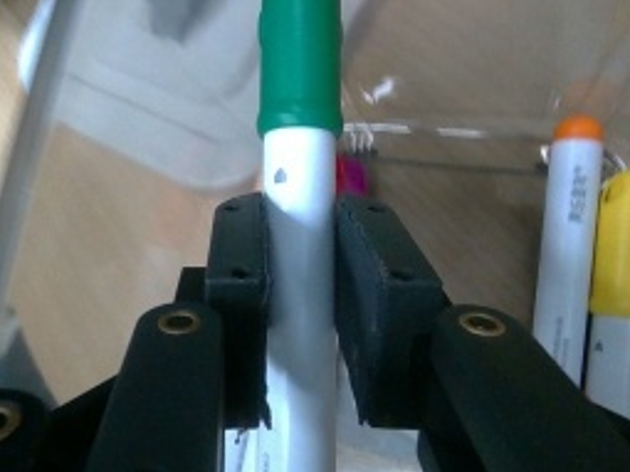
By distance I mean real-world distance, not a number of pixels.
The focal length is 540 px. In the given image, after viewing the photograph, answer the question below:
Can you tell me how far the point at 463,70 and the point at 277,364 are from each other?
165 millimetres

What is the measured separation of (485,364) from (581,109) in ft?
0.556

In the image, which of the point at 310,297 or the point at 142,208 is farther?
the point at 142,208

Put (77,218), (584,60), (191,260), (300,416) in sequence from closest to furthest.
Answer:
(300,416)
(584,60)
(191,260)
(77,218)

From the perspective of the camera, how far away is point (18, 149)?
0.111m

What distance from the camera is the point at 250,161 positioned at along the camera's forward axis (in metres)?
0.229

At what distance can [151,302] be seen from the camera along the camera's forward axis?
23.8 centimetres

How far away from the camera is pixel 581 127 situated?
7.32 inches

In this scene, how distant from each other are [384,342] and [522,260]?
0.456ft

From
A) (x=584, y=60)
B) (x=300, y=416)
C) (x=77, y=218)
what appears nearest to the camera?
(x=300, y=416)

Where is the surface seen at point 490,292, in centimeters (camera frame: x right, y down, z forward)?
(6.2, 2.0, 20.4)

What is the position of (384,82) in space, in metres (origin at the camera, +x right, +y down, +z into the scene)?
(0.028, -0.064, 0.226)

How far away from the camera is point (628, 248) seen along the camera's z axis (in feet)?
0.586

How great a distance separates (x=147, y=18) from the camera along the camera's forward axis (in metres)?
0.253

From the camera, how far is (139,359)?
0.063m

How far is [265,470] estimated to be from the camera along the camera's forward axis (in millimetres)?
93

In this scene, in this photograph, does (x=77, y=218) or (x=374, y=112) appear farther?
(x=77, y=218)

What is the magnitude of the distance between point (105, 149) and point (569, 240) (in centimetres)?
20.4

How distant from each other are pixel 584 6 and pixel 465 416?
200 mm

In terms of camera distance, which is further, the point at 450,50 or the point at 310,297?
the point at 450,50

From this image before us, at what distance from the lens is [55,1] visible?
0.377 ft

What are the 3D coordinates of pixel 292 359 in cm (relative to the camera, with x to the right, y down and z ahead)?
(-0.4, 2.1, 9.4)

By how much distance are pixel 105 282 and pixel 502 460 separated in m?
0.224
